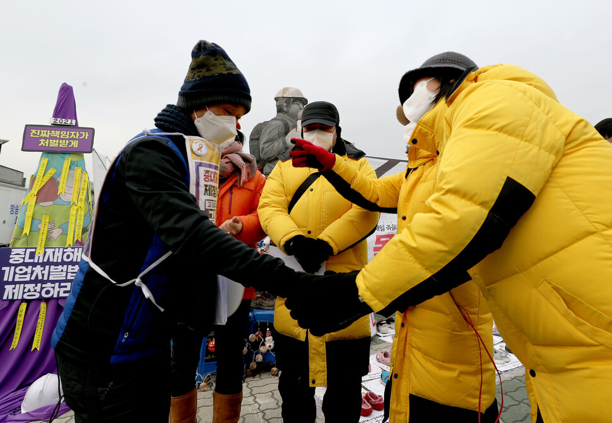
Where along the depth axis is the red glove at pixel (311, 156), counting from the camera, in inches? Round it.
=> approximately 59 inches
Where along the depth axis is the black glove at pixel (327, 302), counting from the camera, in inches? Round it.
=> approximately 38 inches
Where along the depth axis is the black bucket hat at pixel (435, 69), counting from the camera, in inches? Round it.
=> approximately 48 inches
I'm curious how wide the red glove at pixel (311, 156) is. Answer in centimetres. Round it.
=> approximately 10 centimetres
